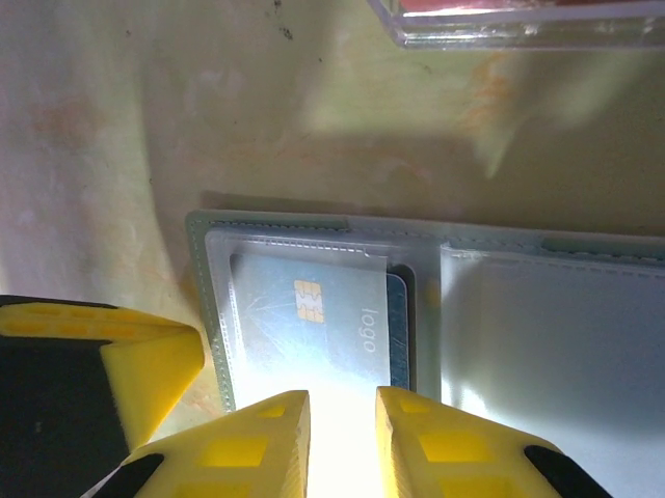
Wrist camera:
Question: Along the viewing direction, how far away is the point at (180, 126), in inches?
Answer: 5.0 inches

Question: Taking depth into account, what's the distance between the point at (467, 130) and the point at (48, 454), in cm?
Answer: 13.3 centimetres

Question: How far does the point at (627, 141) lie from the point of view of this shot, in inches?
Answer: 2.6 inches

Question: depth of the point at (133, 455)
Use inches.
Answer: 2.5 inches

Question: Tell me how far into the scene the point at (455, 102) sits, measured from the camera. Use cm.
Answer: 7.9 centimetres

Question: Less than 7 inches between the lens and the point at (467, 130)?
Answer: yes

